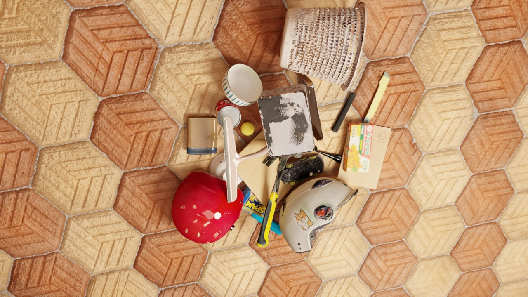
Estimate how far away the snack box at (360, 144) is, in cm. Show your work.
Endpoints: (361, 123), (355, 172)
Physical size ≈ 15.6 cm
Size in the image = sqrt((361 - 355)^2 + (172 - 123)^2) = 49 px
Focal length ≈ 380 px
Depth = focal length * physical size / size in the image = 380 * 15.6 / 49 = 121.0 cm
